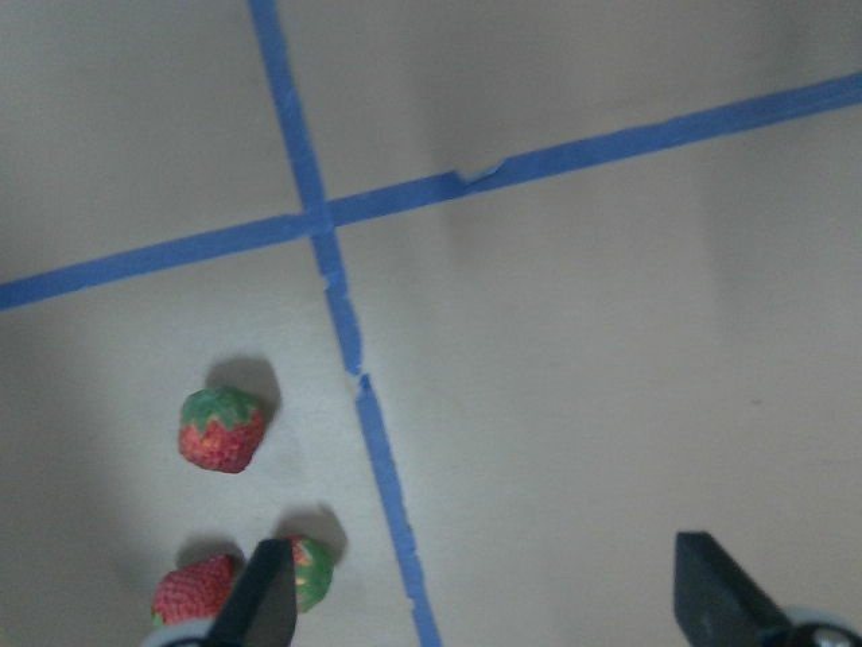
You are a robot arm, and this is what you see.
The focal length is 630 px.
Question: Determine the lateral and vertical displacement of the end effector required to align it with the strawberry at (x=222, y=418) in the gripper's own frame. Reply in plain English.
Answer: The gripper is lined up with the strawberry at (x=222, y=418) once it moves 9.0 cm left and 1.6 cm up.

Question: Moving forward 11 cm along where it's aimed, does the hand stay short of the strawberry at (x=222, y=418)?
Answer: No

